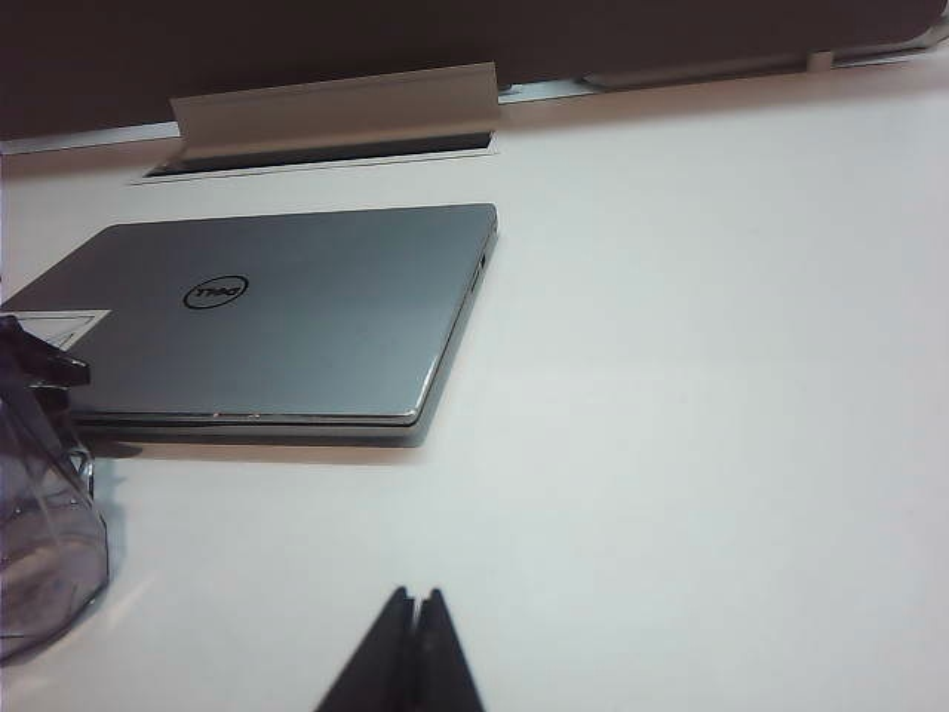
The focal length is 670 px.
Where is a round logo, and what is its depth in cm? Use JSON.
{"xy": [218, 289], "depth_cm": 42.8}
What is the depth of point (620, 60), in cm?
67.6
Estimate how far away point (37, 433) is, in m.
0.253
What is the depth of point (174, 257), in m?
0.477
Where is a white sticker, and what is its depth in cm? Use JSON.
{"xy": [61, 330], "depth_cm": 41.4}
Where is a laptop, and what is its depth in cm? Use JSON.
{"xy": [315, 325], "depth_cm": 37.5}
